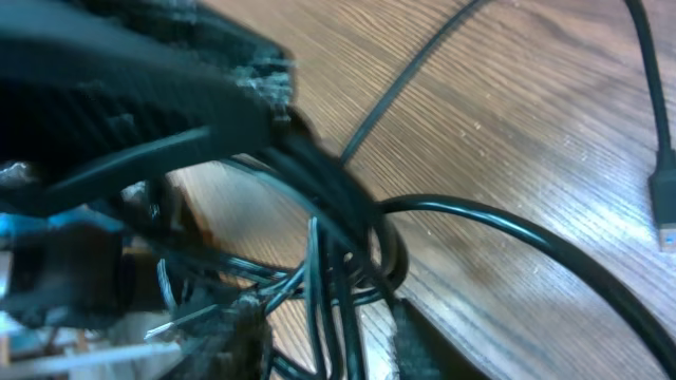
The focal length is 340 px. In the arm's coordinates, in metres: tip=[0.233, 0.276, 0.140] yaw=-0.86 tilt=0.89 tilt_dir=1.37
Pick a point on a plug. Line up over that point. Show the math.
Plug: pixel (662, 178)
Going straight down, the gripper lands at: (483, 290)
Offset right in the picture ≈ 0.091 m
Offset up in the picture ≈ 0.056 m
Picture right, in the arm's axes = (cos(yaw), sin(yaw)) = (cos(-0.86), sin(-0.86)) = (0.652, -0.758)
Picture up, in the arm's axes = (-sin(yaw), cos(yaw)) = (0.758, 0.652)
Move = offset right × picture right + offset up × picture up = 0.091 × (0.652, -0.758) + 0.056 × (0.758, 0.652) = (0.102, -0.032) m
Goal = tip + move = (0.233, 0.276) + (0.102, -0.032) = (0.335, 0.244) m
Distance to move = √(0.102² + (-0.032)²) = 0.107 m
Lined up before the move (within 0.02 m)? 0.107 ≥ 0.02, so no
